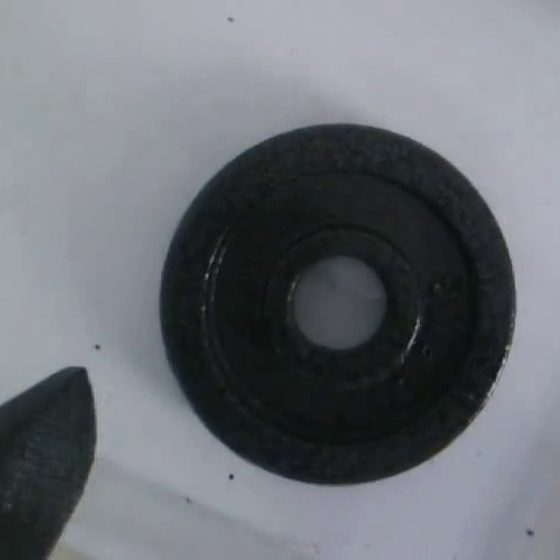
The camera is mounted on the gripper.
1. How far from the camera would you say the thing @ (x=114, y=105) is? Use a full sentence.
The camera is separated from the thing @ (x=114, y=105) by 6.2 in.
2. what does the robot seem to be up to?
it seems to be lining up to pick up or inspect a round black part with a hole in the middle.
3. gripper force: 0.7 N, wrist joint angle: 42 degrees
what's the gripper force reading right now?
the gripper force reads 0.7 N.
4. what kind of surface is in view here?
a plain whitish surface with a few dark specks
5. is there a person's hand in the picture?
no, there isn't
